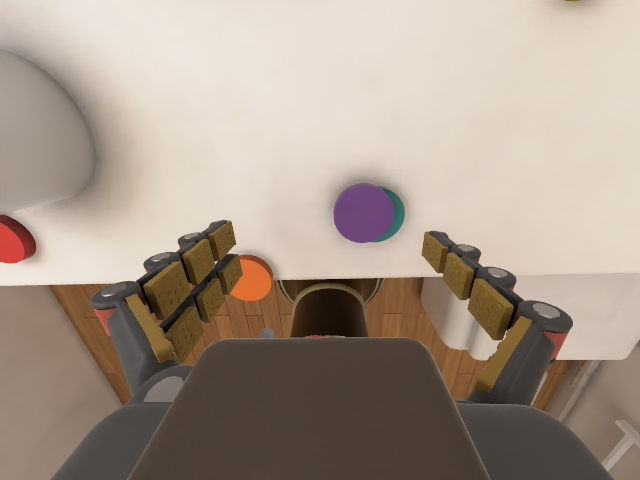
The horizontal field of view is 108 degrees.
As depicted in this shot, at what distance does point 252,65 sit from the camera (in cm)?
16.6

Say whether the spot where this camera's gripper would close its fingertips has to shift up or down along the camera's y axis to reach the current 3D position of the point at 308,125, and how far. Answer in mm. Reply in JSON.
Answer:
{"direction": "up", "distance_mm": 92}

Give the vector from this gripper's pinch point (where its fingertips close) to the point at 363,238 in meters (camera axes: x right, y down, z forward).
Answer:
(0.030, -0.005, 0.028)

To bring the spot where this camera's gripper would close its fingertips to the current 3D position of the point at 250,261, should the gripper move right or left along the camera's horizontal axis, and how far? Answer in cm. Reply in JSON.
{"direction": "left", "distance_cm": 7.1}

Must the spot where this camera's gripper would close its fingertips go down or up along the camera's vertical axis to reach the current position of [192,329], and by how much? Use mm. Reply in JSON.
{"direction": "down", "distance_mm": 40}

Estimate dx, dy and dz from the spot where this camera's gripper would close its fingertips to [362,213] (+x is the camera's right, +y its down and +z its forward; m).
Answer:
(0.028, -0.025, 0.019)

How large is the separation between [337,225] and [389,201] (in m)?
0.045

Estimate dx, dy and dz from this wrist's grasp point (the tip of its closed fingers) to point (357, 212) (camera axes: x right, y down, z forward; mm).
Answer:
(24, -26, 18)

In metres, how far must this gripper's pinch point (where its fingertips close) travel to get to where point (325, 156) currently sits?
0.074

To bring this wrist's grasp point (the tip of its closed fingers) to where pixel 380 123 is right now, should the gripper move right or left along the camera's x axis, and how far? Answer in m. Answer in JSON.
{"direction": "right", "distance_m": 0.040}

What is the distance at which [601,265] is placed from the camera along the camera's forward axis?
221 mm

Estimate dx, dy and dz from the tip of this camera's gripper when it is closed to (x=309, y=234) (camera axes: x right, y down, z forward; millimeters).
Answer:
(-16, -9, 49)

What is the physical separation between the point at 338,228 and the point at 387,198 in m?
0.045

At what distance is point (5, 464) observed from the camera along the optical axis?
3.748 ft

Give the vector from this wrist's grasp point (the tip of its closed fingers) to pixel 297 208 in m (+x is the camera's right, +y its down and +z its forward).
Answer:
(-0.026, -0.032, 0.039)

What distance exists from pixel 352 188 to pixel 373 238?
46 millimetres

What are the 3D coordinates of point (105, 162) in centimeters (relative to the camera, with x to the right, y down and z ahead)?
(-18.0, -6.5, 19.7)

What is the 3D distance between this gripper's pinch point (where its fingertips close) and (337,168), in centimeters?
6.8

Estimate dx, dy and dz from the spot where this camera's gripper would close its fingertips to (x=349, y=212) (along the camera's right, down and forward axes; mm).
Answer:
(18, -26, 19)

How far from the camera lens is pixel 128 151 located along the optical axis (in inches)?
7.60
